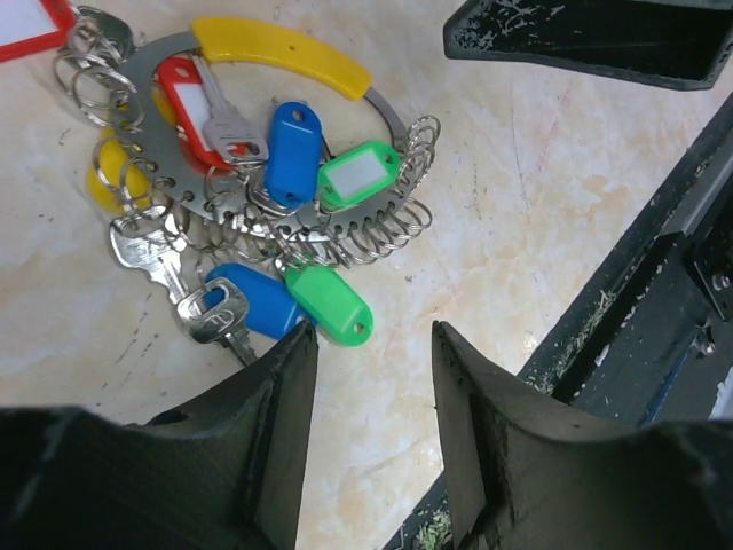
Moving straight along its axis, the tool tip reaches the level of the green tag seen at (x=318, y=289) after 0.037 m.
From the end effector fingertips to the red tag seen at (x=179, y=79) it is 0.123 m.
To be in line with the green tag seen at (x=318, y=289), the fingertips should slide 0.024 m left.
